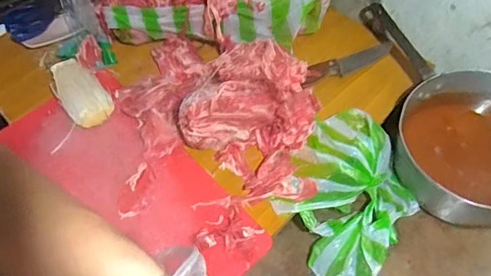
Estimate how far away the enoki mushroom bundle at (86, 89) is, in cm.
73.5
